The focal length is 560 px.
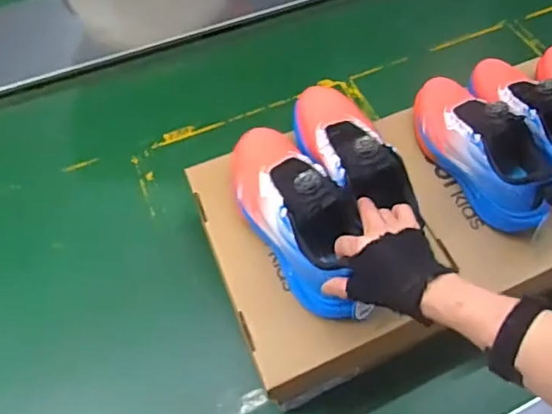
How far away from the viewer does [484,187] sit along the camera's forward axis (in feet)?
2.151

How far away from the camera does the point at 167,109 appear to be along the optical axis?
105.5cm

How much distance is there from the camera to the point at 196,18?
47.42 inches

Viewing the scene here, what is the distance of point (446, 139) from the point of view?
0.701 m

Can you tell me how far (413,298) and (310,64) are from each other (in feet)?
2.105

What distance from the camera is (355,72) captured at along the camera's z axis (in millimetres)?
1020

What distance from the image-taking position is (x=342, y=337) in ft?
2.091

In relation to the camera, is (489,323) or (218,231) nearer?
(489,323)

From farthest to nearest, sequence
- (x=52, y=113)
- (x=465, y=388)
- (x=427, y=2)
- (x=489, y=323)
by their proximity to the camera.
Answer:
(x=427, y=2), (x=52, y=113), (x=465, y=388), (x=489, y=323)

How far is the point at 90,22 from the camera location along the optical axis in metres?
1.124

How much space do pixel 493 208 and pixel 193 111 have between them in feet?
1.975

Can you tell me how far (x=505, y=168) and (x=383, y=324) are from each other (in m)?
0.255

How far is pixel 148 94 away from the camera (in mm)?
1058

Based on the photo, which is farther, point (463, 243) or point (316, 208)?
point (463, 243)

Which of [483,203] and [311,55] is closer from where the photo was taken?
[483,203]

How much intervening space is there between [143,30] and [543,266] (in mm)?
906

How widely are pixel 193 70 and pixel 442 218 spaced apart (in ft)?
1.917

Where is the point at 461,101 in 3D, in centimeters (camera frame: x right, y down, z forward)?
(24.5, -13.8, 70.6)

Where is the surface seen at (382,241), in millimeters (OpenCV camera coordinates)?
(103, 33, 538)

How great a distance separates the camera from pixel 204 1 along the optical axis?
1197 millimetres

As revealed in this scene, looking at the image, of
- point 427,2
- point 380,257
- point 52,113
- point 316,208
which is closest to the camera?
point 380,257

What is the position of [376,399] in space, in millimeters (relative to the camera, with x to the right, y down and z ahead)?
(125, 232, 697)

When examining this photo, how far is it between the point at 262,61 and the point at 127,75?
0.817 feet
